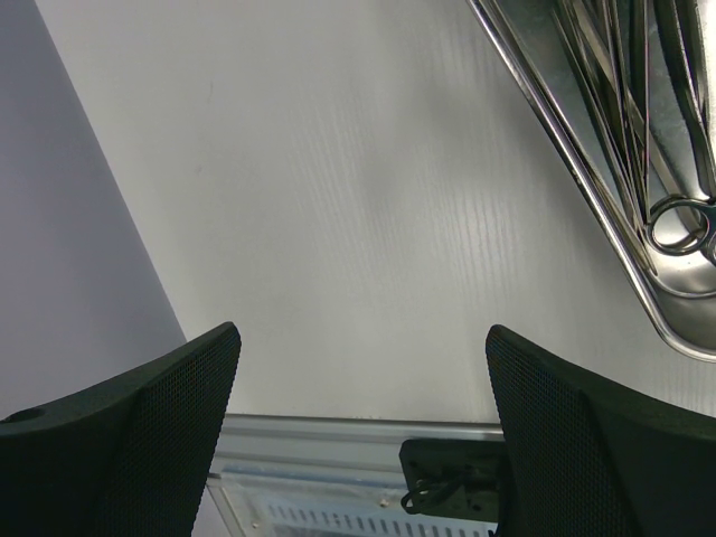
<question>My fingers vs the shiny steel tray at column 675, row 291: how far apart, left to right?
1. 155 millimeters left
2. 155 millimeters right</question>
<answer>2</answer>
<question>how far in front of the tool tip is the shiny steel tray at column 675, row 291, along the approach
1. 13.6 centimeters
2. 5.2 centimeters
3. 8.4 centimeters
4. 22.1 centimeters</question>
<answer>2</answer>
